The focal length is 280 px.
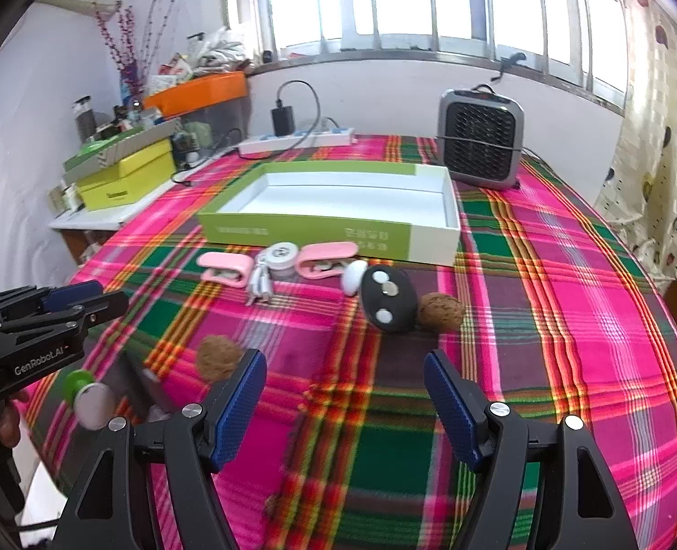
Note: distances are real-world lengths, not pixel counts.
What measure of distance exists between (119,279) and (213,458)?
284 mm

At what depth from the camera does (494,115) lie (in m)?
0.262

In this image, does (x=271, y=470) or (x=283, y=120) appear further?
(x=283, y=120)

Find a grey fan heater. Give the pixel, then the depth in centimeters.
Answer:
(480, 138), 28.8 centimeters

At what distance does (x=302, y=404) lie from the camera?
136 millimetres

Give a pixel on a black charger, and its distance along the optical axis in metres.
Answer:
[283, 121], 0.521 metres

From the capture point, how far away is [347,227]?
211mm

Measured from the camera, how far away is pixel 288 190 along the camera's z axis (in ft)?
1.140

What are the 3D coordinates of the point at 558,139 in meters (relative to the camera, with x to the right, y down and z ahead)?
(0.535, -0.339, 0.462)

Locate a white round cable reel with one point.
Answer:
[281,254]

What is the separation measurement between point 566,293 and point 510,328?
79mm

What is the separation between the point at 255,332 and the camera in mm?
177

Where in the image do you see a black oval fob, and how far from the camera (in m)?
(388, 298), 0.167 m

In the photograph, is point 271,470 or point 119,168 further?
point 119,168

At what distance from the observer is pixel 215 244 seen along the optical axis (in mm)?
266

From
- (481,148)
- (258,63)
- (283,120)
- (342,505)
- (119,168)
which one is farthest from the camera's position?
(258,63)

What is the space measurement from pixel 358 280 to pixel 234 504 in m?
0.152

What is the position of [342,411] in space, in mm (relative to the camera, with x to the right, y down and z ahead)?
(2, 70, 132)

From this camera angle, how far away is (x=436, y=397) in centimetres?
9.6

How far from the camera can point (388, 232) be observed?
0.206 meters

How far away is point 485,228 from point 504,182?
11.4 centimetres
